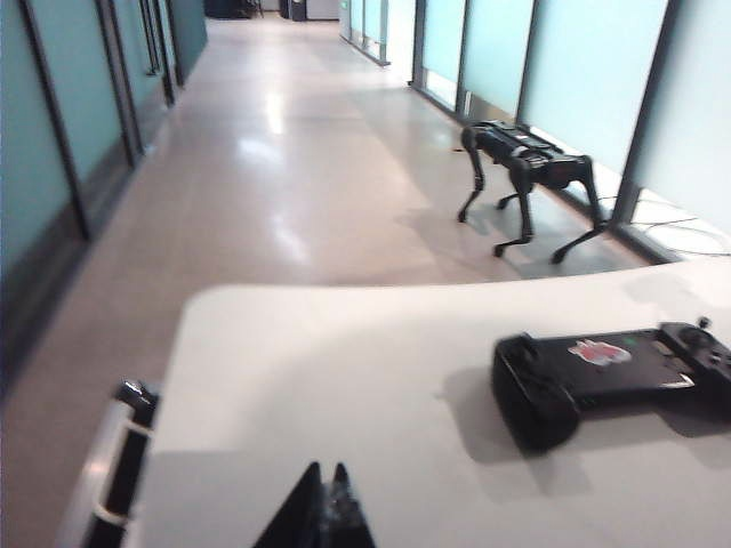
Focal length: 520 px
- TCP advance needed to reach the red cartoon sticker: 0.308 metres.
- the red cartoon sticker left-right offset from the gripper axis: Right by 0.204 metres.
